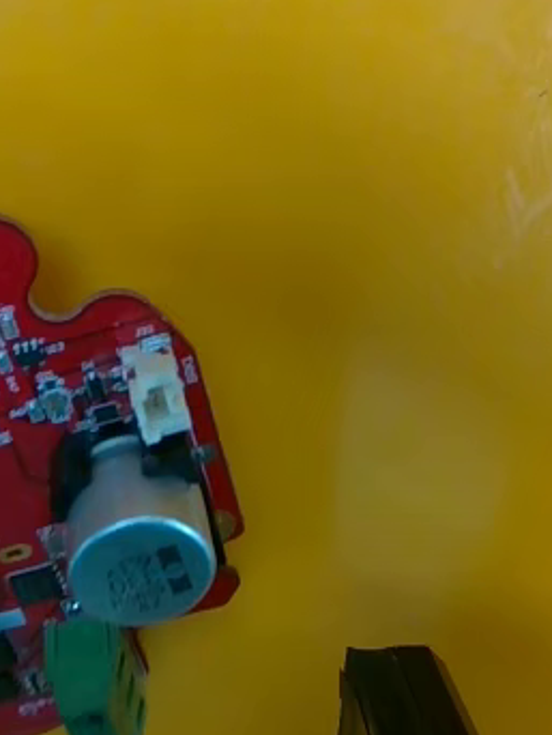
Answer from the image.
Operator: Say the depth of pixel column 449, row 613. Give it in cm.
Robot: 13.3 centimeters
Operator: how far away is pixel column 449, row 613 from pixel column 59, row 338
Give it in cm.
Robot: 7.6 centimeters
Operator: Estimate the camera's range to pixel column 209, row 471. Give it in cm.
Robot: 10.6 centimeters
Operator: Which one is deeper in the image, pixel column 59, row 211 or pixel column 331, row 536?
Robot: pixel column 331, row 536
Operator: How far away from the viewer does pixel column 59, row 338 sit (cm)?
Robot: 9.1 centimeters
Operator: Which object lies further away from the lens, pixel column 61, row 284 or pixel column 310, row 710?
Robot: pixel column 310, row 710
